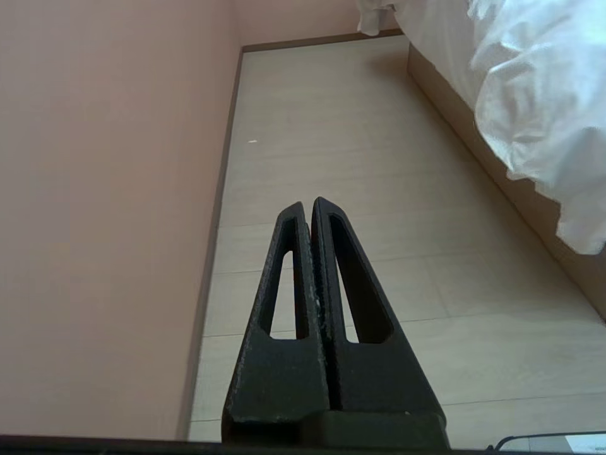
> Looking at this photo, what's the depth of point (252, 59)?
The depth of point (252, 59) is 238 cm.
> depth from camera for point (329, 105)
From where the picture was taken, point (329, 105) is about 184 cm away.
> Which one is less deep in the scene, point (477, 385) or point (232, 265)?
Weighing point (477, 385) against point (232, 265) for camera distance, the nearer is point (477, 385).
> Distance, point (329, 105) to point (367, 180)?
The distance separating point (329, 105) and point (367, 180) is roughly 62 cm.
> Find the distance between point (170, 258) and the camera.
Point (170, 258) sits 78 cm from the camera.
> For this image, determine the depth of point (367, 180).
Point (367, 180) sits 137 cm from the camera.
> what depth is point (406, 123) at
The range from the camera to point (406, 123) is 166 cm.
